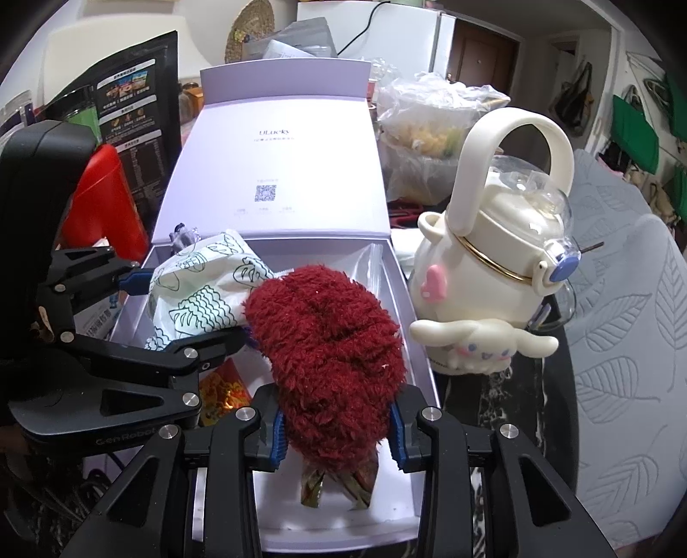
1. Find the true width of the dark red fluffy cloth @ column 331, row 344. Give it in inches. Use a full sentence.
Side to side, the width of the dark red fluffy cloth @ column 331, row 344 is about 1.7 inches.
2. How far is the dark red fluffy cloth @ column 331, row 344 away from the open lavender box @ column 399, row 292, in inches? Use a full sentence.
The direct distance between the dark red fluffy cloth @ column 331, row 344 and the open lavender box @ column 399, row 292 works out to 4.8 inches.
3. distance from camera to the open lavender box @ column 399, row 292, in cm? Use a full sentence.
The open lavender box @ column 399, row 292 appears at a camera distance of 19.7 centimeters.
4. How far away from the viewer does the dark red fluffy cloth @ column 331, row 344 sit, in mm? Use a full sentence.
The z-distance from the camera to the dark red fluffy cloth @ column 331, row 344 is 86 millimeters.
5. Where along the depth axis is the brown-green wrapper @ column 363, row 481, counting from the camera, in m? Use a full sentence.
The range from the camera to the brown-green wrapper @ column 363, row 481 is 0.108 meters.
